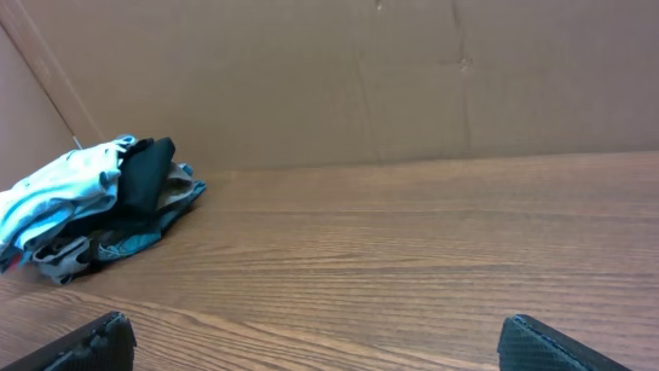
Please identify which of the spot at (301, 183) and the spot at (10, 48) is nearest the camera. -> the spot at (301, 183)
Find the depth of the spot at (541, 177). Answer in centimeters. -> 51.2 cm
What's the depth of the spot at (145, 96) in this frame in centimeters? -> 78.8 cm
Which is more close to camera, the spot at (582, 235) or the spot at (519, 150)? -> the spot at (582, 235)
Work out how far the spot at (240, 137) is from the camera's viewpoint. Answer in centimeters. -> 75.4 cm
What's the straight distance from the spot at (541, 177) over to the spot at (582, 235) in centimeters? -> 13.5 cm
